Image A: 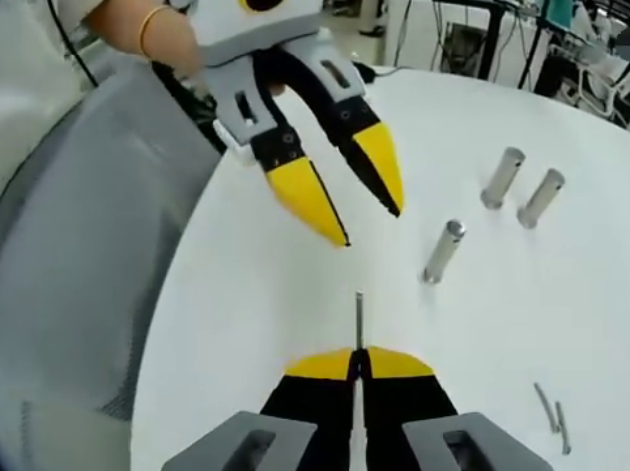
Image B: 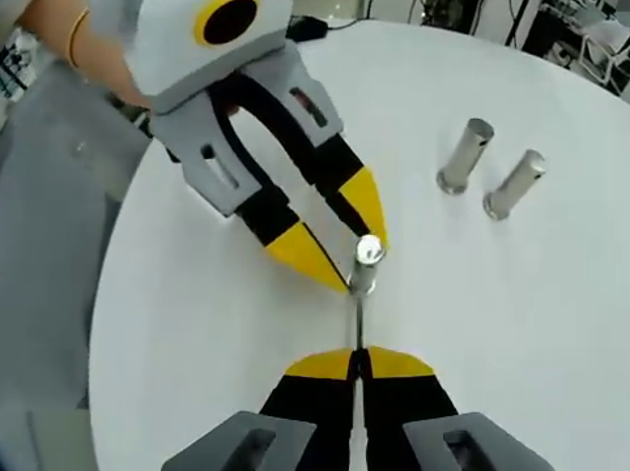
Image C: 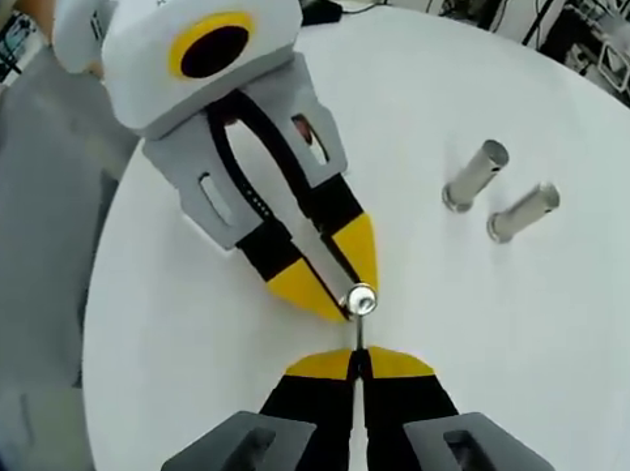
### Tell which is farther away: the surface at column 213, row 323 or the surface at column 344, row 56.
the surface at column 344, row 56

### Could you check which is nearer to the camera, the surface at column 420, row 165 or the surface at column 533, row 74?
the surface at column 420, row 165

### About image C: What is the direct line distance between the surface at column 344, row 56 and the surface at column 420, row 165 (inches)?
6.1 inches

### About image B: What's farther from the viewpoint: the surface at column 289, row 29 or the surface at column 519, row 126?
the surface at column 289, row 29

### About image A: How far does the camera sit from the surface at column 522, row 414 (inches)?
4.9 inches

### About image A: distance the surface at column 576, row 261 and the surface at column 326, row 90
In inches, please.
10.9 inches

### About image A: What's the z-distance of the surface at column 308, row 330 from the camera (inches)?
7.4 inches

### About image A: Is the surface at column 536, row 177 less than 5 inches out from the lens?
no

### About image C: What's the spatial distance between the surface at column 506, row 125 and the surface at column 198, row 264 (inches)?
12.1 inches

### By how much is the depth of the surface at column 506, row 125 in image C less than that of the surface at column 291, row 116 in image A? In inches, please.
5.1 inches

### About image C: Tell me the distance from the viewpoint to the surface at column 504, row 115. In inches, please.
8.6 inches

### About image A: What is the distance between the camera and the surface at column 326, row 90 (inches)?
5.5 inches

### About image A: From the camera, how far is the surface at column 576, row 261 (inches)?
7.1 inches

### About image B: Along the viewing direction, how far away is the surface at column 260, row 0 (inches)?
2.8 inches

